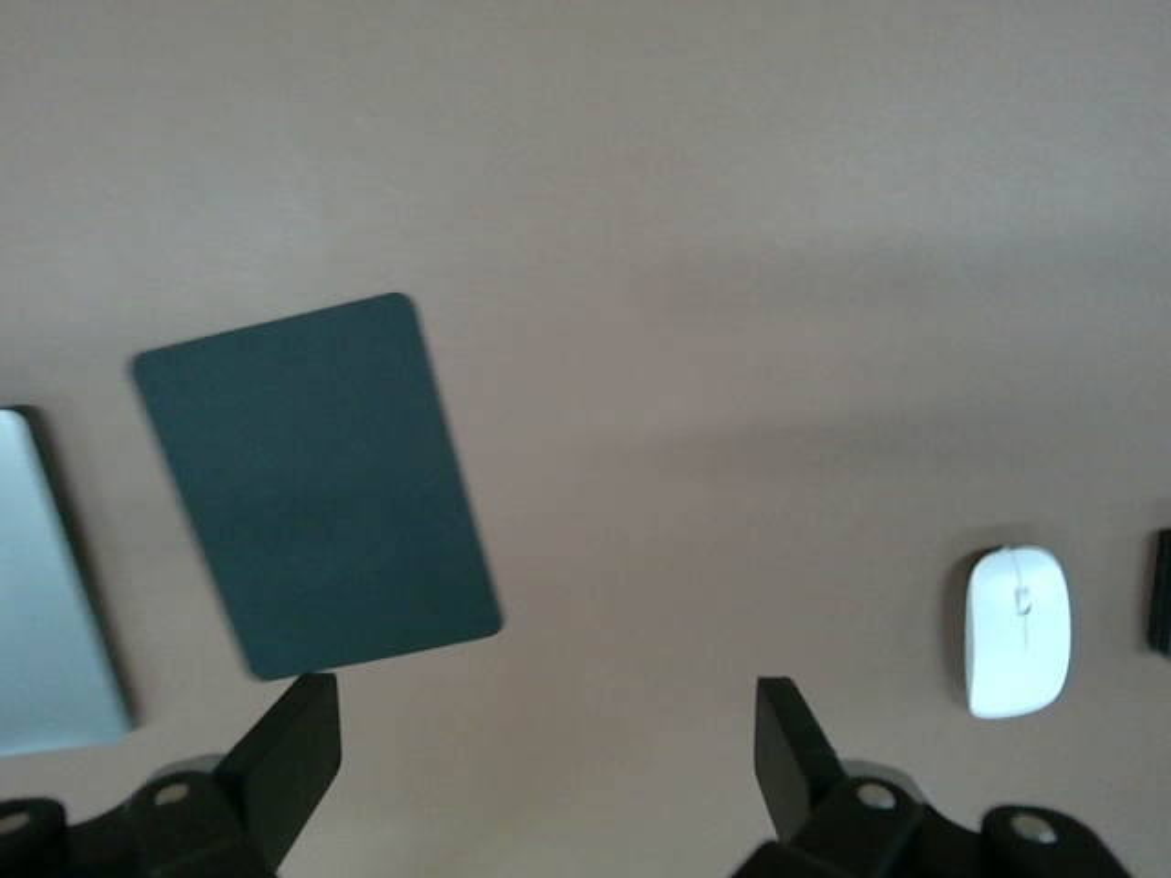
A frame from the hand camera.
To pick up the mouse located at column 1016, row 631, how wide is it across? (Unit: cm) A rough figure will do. Around 6 centimetres
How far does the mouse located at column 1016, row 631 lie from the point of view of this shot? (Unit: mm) Around 414 millimetres
